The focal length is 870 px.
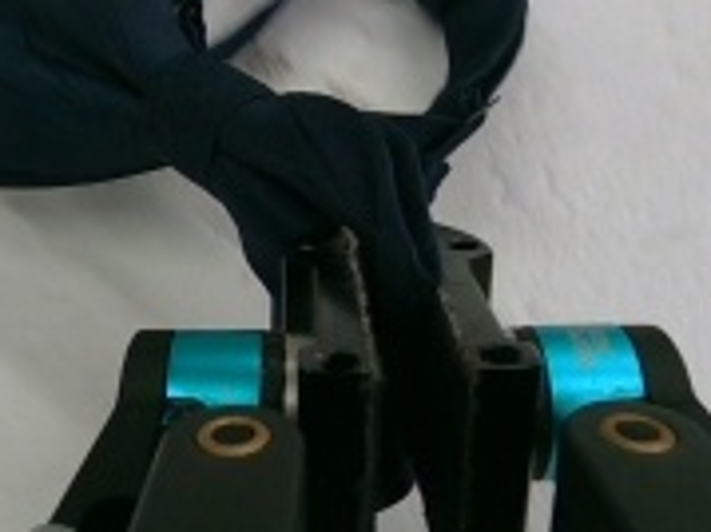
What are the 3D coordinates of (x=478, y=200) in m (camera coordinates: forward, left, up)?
(0.168, -0.023, 0.013)

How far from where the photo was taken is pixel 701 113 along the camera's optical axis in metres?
0.180

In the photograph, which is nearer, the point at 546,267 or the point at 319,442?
the point at 319,442

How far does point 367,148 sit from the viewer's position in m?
0.111

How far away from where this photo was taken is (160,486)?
0.062m

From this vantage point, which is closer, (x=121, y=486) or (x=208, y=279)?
(x=121, y=486)

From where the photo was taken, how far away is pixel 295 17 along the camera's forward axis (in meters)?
0.192

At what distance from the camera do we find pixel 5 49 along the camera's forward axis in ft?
0.487

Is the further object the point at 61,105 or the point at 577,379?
the point at 61,105

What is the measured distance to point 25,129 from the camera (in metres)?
0.154

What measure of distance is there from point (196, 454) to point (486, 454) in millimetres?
29

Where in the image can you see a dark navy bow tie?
(192,121)

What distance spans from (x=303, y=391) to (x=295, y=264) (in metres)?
0.030

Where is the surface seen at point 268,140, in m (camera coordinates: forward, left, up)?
(0.119, 0.012, 0.017)

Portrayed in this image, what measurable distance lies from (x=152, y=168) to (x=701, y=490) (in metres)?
0.118

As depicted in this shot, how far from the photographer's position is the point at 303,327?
0.315ft

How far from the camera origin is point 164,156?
0.471 ft

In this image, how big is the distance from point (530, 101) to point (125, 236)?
0.087m
